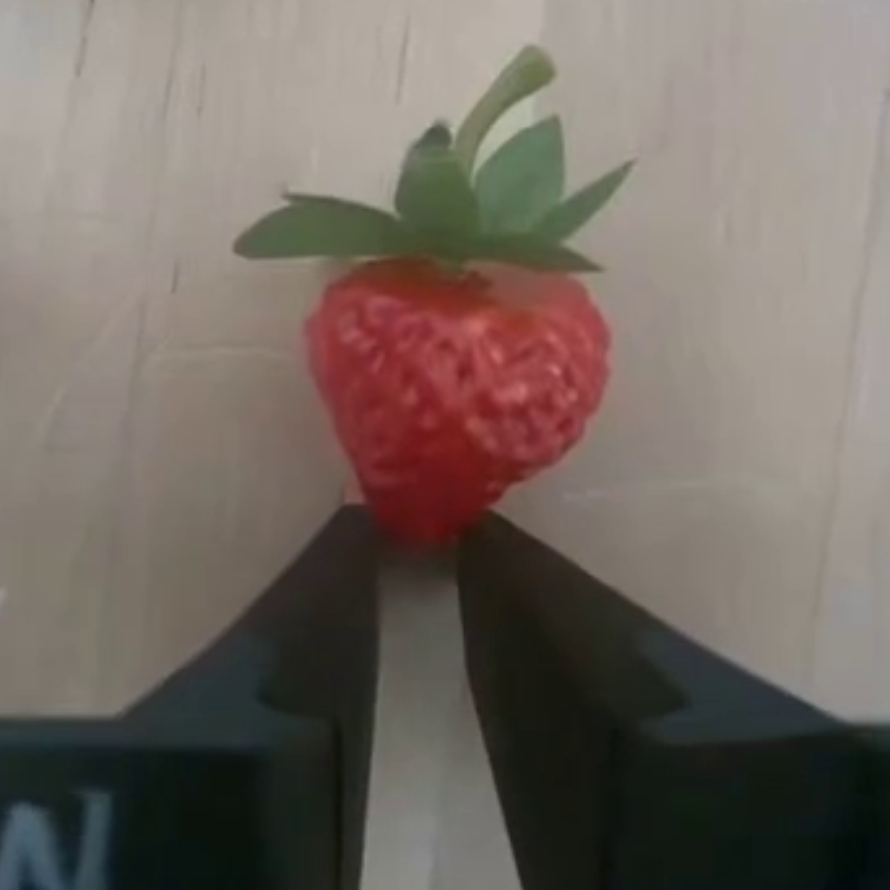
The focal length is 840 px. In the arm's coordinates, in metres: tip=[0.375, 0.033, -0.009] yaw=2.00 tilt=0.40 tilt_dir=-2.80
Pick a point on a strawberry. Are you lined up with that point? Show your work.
Strawberry: at (459, 386)
Where the gripper would land: (408, 566)
Offset right in the image ≈ 0.001 m
Offset up in the image ≈ 0.022 m
Image right, in the arm's axes = (cos(yaw), sin(yaw)) = (cos(2.00), sin(2.00)) = (-0.416, 0.909)
Image up, in the arm's axes = (-sin(yaw), cos(yaw)) = (-0.909, -0.416)
Move = offset right × image right + offset up × image up = 0.001 × (-0.416, 0.909) + 0.022 × (-0.909, -0.416) = (-0.020, -0.008) m
Target = tip + move = (0.375, 0.033) + (-0.020, -0.008) = (0.355, 0.025) m
Length of the move = √((-0.020)² + (-0.008)²) = 0.022 m
Lined up (within 0.02 m)? 0.022 ≥ 0.02, so no
